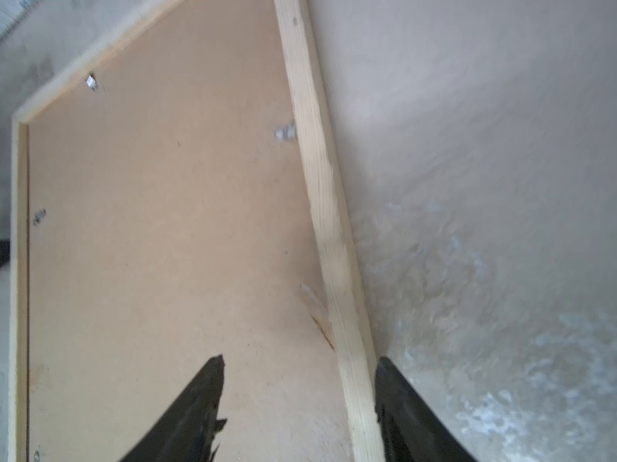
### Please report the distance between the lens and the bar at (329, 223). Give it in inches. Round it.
It's 6 in away.

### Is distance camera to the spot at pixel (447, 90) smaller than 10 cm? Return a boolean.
false

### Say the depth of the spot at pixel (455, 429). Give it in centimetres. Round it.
The camera is 12 cm from the spot at pixel (455, 429).

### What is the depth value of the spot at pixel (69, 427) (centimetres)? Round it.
It's 23 cm away.

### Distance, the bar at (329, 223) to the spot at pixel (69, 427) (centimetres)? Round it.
My estimate is 30 cm.

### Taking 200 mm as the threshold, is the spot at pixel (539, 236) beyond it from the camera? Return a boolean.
false

